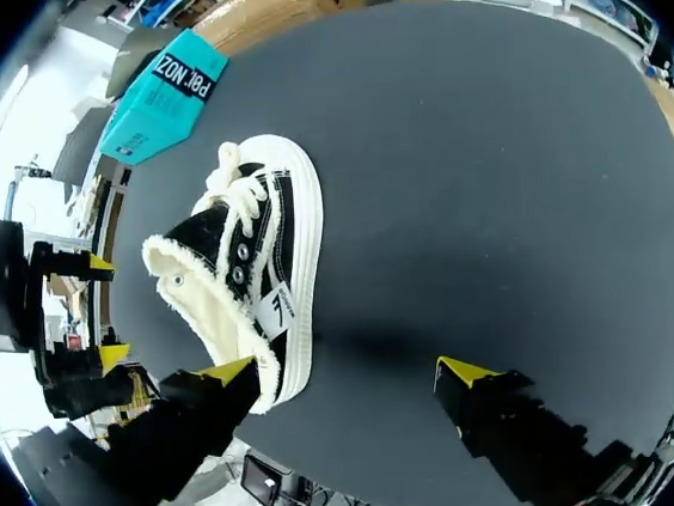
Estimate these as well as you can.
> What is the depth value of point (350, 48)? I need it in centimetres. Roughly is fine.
26
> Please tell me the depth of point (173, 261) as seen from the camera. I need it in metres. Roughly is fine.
0.17
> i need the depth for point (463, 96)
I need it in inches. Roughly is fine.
8
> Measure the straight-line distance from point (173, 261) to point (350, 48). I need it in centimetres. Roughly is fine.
34
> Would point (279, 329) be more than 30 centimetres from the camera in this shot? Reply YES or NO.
NO
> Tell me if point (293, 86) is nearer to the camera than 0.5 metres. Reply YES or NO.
YES
